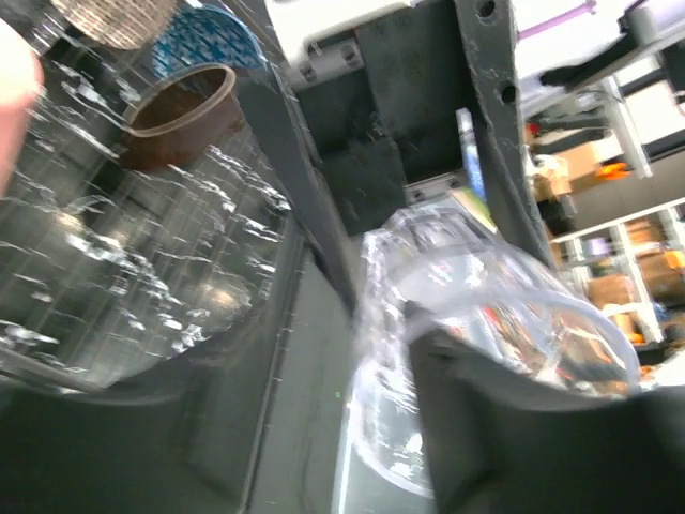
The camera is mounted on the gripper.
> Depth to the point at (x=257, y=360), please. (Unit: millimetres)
Approximately 129 millimetres
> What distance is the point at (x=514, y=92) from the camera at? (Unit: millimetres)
Approximately 167 millimetres
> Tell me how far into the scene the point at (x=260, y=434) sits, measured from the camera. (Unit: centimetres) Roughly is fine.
Approximately 43 centimetres
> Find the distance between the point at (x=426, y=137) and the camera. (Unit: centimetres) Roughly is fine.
Approximately 20 centimetres
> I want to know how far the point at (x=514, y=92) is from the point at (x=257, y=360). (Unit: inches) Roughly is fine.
Approximately 6 inches
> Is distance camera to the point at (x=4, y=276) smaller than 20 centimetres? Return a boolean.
False
